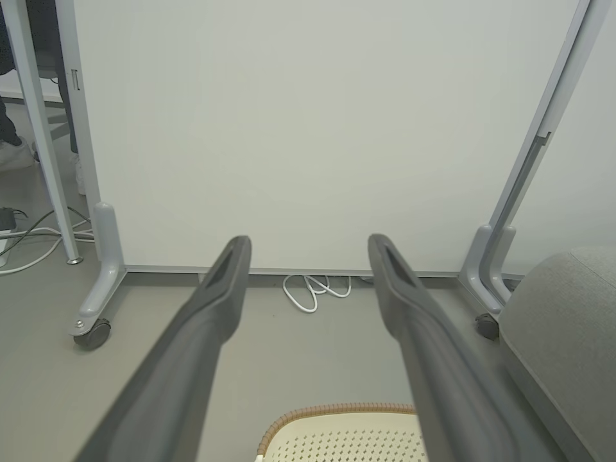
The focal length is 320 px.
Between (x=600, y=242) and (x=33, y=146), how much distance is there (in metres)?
2.291

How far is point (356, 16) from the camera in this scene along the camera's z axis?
0.564m

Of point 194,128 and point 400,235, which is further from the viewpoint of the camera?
point 400,235

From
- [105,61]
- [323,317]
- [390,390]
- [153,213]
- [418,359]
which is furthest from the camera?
[323,317]

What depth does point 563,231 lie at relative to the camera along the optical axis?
0.882 meters

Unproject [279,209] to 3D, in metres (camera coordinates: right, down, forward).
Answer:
(-0.066, -0.051, 0.747)

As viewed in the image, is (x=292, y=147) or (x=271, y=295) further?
(x=271, y=295)

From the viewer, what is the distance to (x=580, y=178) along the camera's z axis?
0.793m

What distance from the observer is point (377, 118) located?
66.4cm

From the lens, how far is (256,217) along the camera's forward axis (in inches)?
29.63

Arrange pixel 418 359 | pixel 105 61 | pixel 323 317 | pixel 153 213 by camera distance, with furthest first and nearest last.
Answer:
pixel 323 317 → pixel 153 213 → pixel 105 61 → pixel 418 359

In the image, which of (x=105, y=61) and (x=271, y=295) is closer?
(x=105, y=61)

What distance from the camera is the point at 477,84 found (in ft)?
2.127

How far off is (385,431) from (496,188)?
640mm

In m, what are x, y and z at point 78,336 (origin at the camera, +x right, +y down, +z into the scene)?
(-0.449, 0.207, 0.622)

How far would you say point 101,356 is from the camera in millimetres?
644

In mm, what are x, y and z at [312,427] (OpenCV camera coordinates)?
(7, 274, 439)

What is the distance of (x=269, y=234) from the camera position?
779 millimetres

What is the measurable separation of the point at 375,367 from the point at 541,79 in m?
0.744

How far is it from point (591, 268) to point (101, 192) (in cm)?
95.9

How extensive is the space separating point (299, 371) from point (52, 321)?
1.837 feet

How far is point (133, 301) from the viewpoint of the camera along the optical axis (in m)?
0.778

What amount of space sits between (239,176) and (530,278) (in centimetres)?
64.3
